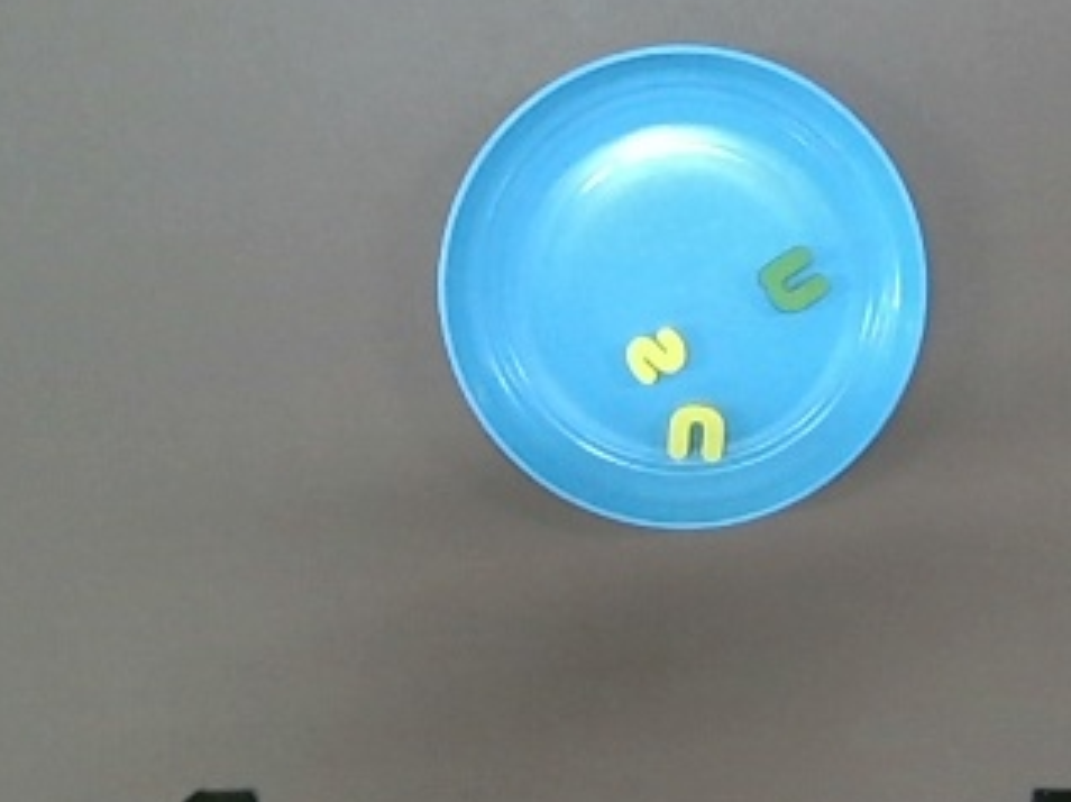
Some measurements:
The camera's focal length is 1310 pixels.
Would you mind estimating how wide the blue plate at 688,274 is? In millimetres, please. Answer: 197
